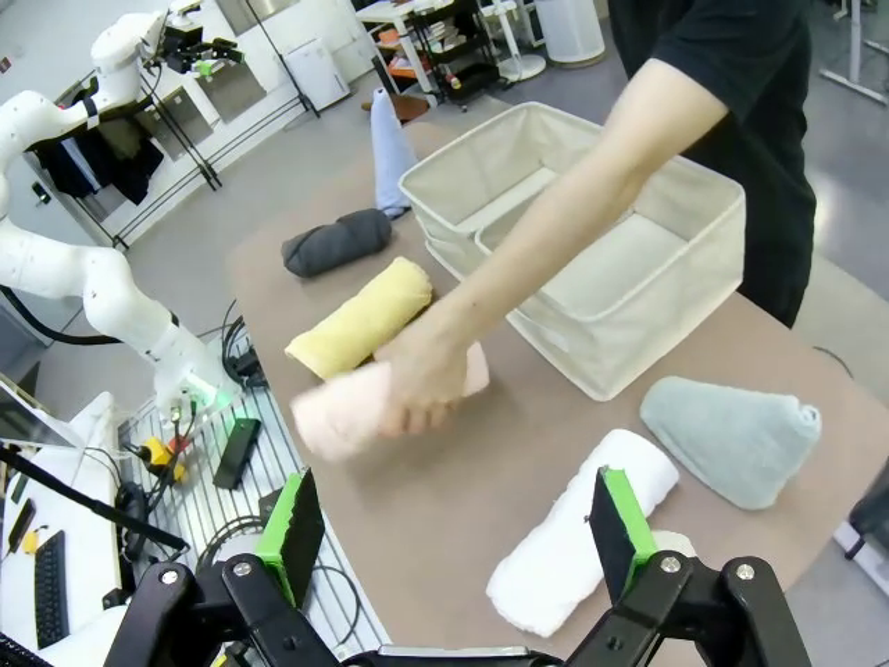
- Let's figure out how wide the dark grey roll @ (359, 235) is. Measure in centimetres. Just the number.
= 7.3
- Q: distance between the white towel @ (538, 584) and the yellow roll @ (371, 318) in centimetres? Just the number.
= 43.5
